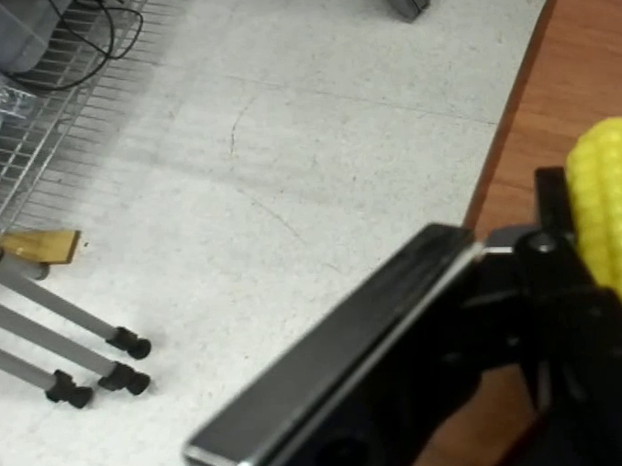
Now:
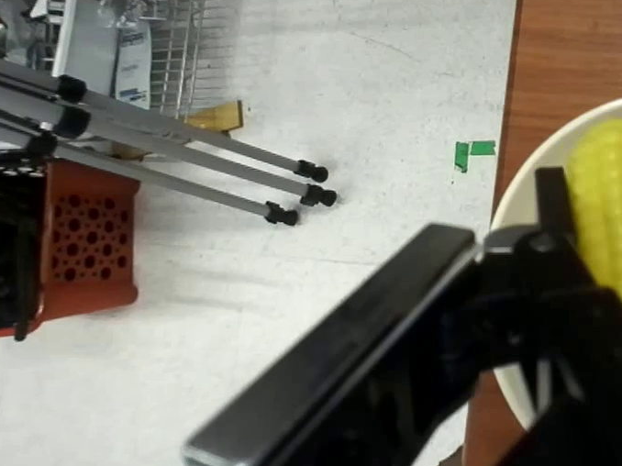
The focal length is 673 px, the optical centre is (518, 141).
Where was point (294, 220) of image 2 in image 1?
[84, 401]
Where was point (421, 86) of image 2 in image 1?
[298, 272]
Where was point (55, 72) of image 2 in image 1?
out of view
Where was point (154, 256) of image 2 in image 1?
out of view
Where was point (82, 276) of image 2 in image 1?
out of view
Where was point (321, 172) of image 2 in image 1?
[142, 347]
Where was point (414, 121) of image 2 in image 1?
[276, 311]
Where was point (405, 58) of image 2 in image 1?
[291, 234]
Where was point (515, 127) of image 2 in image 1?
out of view
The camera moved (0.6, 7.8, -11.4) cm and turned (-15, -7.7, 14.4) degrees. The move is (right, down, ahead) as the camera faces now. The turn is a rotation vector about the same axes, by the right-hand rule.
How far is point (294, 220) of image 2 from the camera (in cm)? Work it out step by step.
Match in image 1: (84, 401)
Lens distortion: small
Corrected for the turn = (84, 401) rotated by (15, 7.7, -14.4) degrees = (274, 279)
Parallax in y = 279 − 220 = 59 px
Pixels from centre = 279 − 141 = 138 px
Depth = (focal length × move down − pixels from centre × move ahead) ÷ parallax = (673 × 7.8 − 138 × (-11.4)) ÷ 59 = (5249.4 − (-1573.2)) ÷ 59 = 6822.6 ÷ 59 = 115.6 cm
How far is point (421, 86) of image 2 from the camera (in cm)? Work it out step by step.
Match in image 1: (298, 272)
Lens distortion: small
Corrected for the turn = (298, 272) rotated by (15, 7.7, -14.4) degrees = (414, 131)
Parallax in y = 131 − 86 = 45 px
Pixels from centre = 131 − 141 = -10 px
Depth = (focal length × move down − pixels from centre × move ahead) ÷ parallax = (673 × 7.8 − (-10) × (-11.4)) ÷ 45 = (5249.4 − 114) ÷ 45 = 5135.4 ÷ 45 = 114.1 cm
